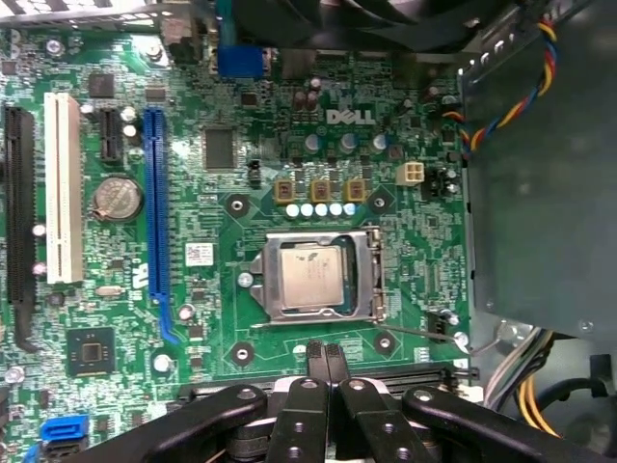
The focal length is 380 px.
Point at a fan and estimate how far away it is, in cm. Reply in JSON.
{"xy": [425, 26], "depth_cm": 14.7}
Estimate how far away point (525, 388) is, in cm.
19.6
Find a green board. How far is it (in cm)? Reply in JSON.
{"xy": [422, 229], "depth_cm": 21.1}
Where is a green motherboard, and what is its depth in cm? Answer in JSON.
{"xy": [280, 161], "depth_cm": 20.1}
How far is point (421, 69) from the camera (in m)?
0.20
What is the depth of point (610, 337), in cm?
13.9
